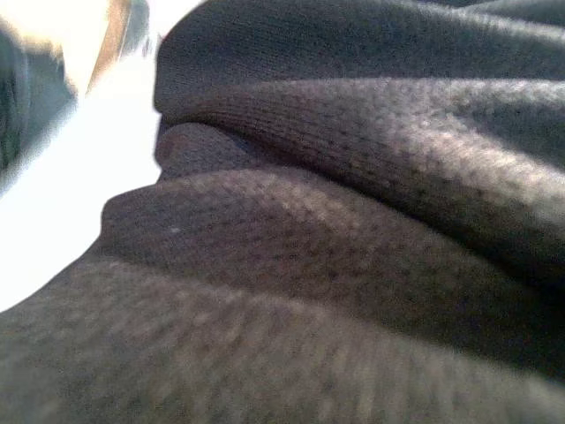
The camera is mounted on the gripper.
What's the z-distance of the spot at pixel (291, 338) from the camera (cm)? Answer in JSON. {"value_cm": 6.3}
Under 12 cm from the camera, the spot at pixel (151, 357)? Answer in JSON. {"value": true}
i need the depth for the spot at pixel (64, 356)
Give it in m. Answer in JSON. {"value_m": 0.061}
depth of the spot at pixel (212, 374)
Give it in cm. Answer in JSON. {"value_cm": 6.0}
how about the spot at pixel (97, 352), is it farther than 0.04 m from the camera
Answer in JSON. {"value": true}
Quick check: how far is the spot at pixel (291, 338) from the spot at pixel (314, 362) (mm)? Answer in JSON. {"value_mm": 6}
